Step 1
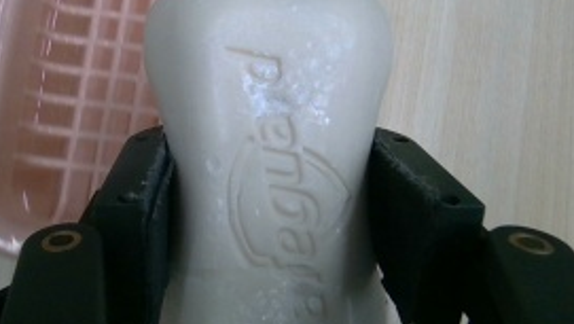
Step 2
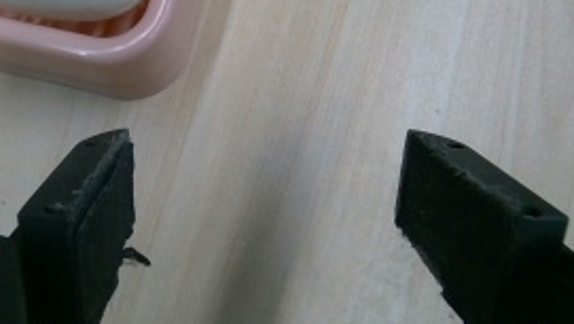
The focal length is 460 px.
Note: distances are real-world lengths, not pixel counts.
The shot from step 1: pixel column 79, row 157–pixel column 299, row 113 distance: 9 cm
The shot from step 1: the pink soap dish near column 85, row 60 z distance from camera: 14 cm
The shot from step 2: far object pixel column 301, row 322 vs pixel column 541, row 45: pixel column 541, row 45
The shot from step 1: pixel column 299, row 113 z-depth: 8 cm
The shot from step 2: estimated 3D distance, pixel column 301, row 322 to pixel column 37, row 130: 11 cm
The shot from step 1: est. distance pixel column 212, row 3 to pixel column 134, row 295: 5 cm
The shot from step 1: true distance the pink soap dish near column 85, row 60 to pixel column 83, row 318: 11 cm
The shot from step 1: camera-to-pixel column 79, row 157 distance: 13 cm
